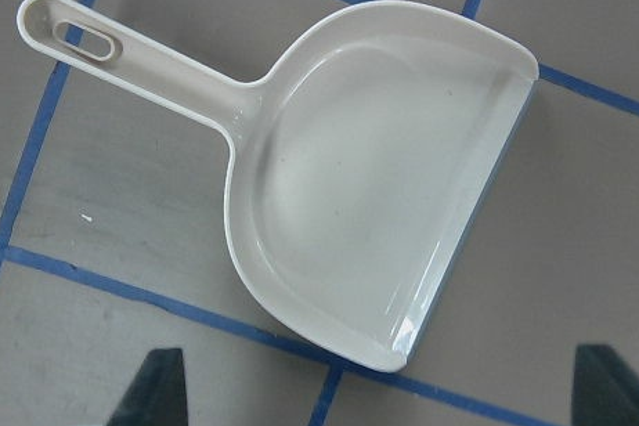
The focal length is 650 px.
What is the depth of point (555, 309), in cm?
45.3
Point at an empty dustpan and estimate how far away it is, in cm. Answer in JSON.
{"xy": [376, 197], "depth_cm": 43.6}
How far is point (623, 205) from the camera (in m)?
0.452
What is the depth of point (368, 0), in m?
0.432
